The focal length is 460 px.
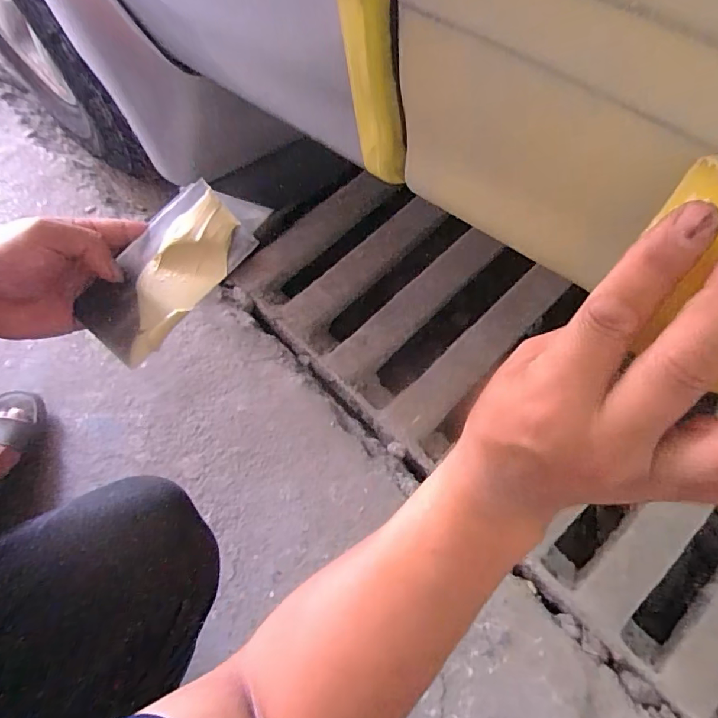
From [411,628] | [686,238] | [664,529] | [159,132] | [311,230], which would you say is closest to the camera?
[686,238]

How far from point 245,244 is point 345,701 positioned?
0.945 ft

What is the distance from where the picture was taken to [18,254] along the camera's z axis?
0.290m

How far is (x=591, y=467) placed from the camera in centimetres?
17.1

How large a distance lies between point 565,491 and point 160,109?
0.565 meters

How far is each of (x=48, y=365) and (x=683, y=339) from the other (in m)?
0.830

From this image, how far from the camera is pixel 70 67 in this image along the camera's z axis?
1.895 ft

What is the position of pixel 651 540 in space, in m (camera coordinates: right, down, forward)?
(0.384, 0.239, 0.610)

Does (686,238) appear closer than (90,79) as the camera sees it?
Yes

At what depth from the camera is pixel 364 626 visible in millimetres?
234

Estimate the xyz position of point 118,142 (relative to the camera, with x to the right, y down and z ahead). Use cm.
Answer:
(-37.3, -33.6, 72.1)

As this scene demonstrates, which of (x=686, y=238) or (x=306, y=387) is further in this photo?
(x=306, y=387)

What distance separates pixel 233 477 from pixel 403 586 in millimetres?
461

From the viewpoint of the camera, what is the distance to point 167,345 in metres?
0.740

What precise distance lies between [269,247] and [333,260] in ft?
0.404

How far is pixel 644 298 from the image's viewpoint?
15.8 cm

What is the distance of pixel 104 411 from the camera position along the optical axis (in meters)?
0.692

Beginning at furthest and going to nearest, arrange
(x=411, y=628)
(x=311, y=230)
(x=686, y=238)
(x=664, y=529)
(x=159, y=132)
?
1. (x=311, y=230)
2. (x=664, y=529)
3. (x=159, y=132)
4. (x=411, y=628)
5. (x=686, y=238)

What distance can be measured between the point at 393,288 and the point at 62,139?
2.547 ft

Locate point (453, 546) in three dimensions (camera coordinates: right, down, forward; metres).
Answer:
(0.046, 0.090, 0.224)

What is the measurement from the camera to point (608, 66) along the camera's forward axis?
0.537 ft

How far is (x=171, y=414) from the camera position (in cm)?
69.0

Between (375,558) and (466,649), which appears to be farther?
(466,649)
